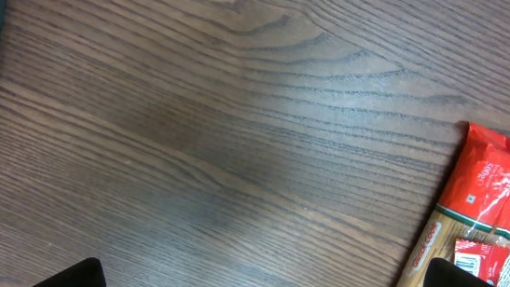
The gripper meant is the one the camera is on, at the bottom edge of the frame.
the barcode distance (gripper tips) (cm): 19
